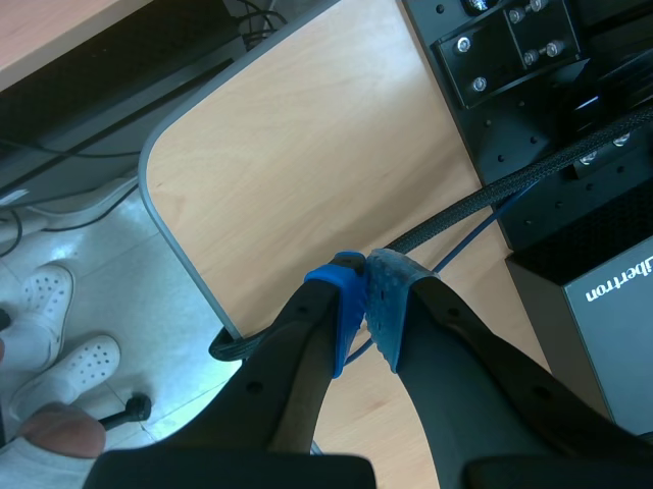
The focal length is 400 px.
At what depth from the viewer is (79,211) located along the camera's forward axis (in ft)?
3.317

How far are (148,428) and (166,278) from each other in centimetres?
46.5

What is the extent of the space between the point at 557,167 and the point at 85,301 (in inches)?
45.20

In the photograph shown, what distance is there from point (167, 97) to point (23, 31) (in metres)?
0.236

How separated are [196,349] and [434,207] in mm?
971

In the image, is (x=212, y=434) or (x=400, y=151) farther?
(x=400, y=151)

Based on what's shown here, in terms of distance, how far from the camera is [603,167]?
33.0 centimetres

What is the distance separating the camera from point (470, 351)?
0.078 metres

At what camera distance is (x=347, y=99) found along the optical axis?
303 mm

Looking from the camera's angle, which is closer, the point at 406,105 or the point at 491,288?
the point at 406,105

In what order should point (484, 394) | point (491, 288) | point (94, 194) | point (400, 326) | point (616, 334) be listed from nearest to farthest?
point (484, 394) < point (400, 326) < point (616, 334) < point (491, 288) < point (94, 194)

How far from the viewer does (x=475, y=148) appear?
31.8 cm

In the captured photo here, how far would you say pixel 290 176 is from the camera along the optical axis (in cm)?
31.2

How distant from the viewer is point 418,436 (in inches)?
14.99

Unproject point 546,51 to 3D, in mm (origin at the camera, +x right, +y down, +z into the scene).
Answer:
(146, -136, 269)

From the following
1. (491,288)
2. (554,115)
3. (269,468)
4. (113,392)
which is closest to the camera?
(269,468)

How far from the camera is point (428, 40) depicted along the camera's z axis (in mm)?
295

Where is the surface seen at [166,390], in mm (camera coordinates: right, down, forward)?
(-468, 398, 1144)

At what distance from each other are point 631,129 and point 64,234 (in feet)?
3.822

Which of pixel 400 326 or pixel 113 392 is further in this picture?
pixel 113 392

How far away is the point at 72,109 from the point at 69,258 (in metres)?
0.730

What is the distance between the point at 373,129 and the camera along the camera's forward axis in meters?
0.311

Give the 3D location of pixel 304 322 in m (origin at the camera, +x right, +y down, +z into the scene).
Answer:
(-0.006, 0.016, 0.090)
